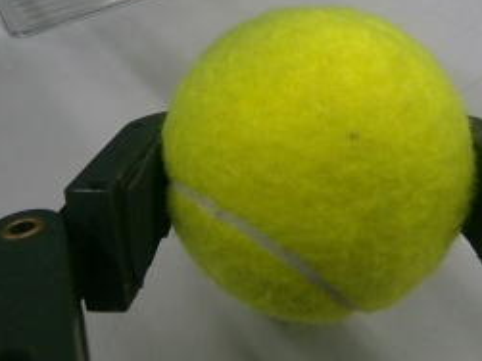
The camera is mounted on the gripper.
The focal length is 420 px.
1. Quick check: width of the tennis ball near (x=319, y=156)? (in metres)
0.049 m.
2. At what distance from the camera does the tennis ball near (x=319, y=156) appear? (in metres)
0.055 m.
